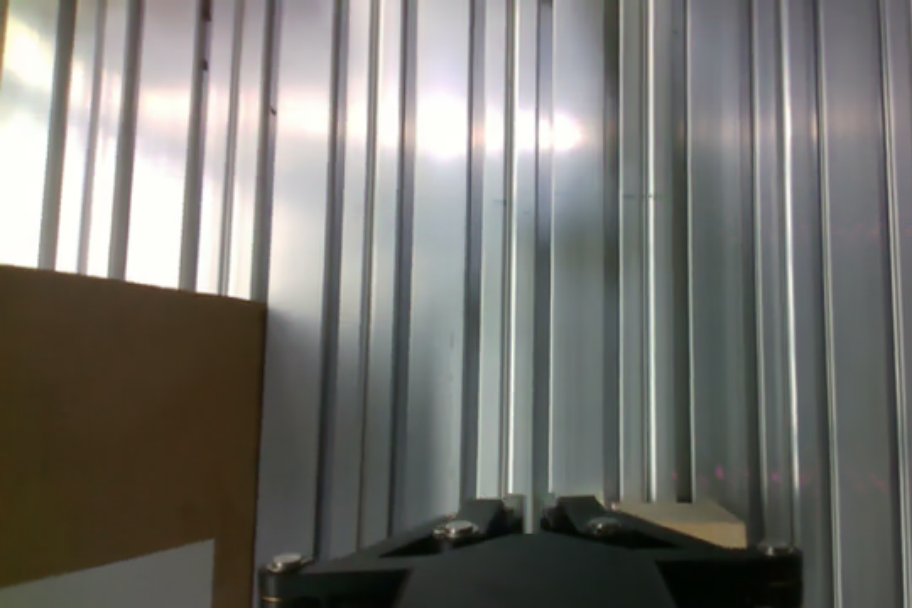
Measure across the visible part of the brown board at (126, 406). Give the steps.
Real span ≈ 12.4 cm
Opposite edges: (119, 559), (133, 284)
Span in pixels = sqrt((133 - 119)^2 + (559 - 284)^2) = 275 px
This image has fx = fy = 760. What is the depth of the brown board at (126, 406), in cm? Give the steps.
Distance = focal length * real span / span in pixels = 760 * 12.4 / 275 = 34.3 cm
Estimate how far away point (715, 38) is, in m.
0.452
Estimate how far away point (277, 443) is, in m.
0.424
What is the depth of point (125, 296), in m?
0.350
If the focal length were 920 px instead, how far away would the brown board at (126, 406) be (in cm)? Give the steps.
Distance = focal length * real span / span in pixels = 920 * 12.4 / 275 = 41.5 cm
